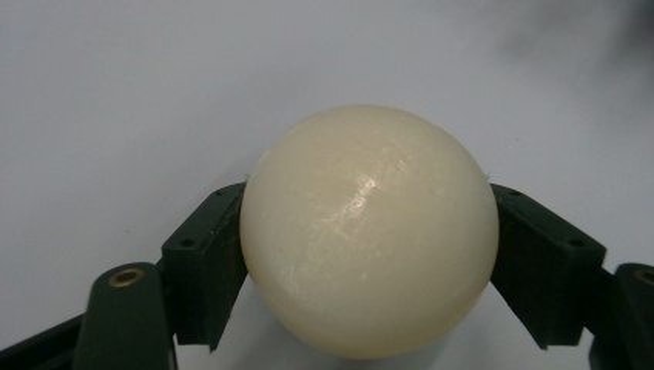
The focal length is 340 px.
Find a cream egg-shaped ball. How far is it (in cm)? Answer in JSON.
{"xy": [369, 210], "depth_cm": 7.1}
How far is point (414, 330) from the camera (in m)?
0.068
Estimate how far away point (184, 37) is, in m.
0.181
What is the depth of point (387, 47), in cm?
17.9
